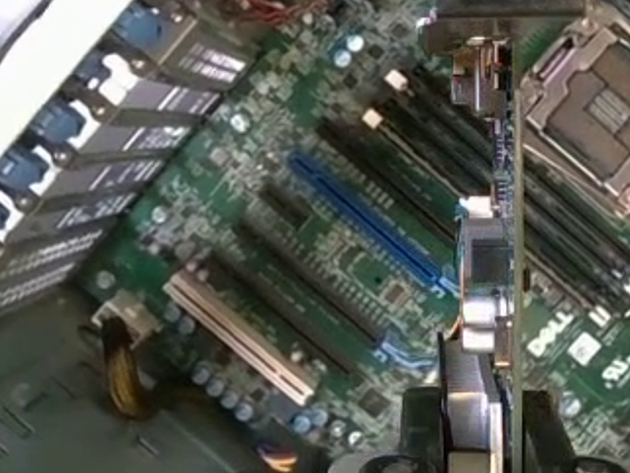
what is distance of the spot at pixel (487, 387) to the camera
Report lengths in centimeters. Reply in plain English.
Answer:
Somewhere near 14.6 cm.
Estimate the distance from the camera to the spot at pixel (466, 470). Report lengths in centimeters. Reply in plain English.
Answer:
14.1 cm, roughly.
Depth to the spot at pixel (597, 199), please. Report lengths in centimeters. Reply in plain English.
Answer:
The camera is 35.6 cm from the spot at pixel (597, 199).
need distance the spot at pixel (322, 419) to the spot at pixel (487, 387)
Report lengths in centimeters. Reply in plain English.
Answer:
It's about 24.4 cm.
